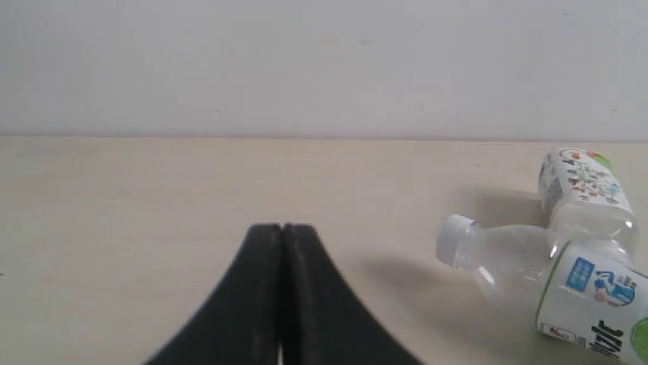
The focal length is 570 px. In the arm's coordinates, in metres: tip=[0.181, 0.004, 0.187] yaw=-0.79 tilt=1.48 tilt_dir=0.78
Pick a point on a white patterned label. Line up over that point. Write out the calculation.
White patterned label: at (582, 190)
Spot straight below the gripper: below the picture
Error right in the picture: about 0.246 m
Error up in the picture: about 0.298 m
Picture right, in the arm's axes = (cos(yaw), sin(yaw)) = (cos(-0.79), sin(-0.79)) = (0.704, -0.710)
Picture up, in the arm's axes = (-sin(yaw), cos(yaw)) = (0.710, 0.704)
Move = error right * picture right + error up * picture up = 0.246 * (0.704, -0.710) + 0.298 * (0.710, 0.704) = (0.385, 0.035) m
Goal = tip + move = (0.181, 0.004) + (0.385, 0.035) = (0.566, 0.039) m
Distance to move = sqrt(0.385^2 + 0.035^2) = 0.387 m
Lined up already (within 0.02 m)? 0.387 >= 0.02, so no
